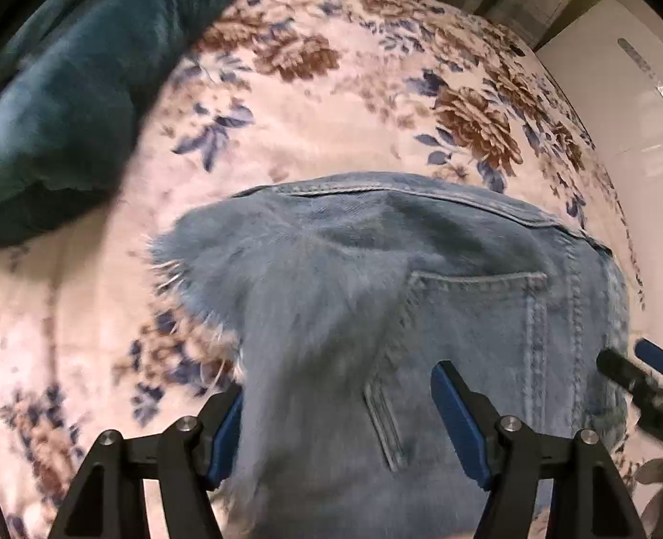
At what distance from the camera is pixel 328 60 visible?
0.355m

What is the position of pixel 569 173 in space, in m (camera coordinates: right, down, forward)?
(0.447, -0.192, 0.390)

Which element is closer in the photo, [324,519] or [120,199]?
[324,519]

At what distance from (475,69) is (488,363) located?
0.549 m

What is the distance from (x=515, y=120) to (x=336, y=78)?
31.9cm

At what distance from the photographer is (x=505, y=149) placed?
0.357 m

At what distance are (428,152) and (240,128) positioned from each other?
0.232 meters

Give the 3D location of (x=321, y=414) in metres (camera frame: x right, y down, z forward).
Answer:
(-0.005, 0.060, 0.111)

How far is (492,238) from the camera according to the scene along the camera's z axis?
6.14 inches

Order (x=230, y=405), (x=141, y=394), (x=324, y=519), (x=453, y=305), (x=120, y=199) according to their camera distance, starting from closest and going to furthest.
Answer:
(x=230, y=405) → (x=324, y=519) → (x=453, y=305) → (x=141, y=394) → (x=120, y=199)

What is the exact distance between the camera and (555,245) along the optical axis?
0.154m

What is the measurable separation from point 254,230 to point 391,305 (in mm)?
73

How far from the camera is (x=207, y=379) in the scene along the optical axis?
22.7 cm

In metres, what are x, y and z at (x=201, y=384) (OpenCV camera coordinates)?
(-0.117, 0.100, 0.224)

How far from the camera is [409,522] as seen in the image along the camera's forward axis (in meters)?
0.113

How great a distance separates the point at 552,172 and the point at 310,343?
1.683ft

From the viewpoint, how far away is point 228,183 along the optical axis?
281 mm

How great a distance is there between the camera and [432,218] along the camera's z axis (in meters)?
0.155

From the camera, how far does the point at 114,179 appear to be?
0.251 meters

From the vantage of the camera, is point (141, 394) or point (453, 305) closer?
point (453, 305)

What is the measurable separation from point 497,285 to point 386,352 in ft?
0.282

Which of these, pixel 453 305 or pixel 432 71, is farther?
pixel 432 71

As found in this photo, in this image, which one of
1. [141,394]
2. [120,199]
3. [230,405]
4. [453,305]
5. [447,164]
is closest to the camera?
[230,405]
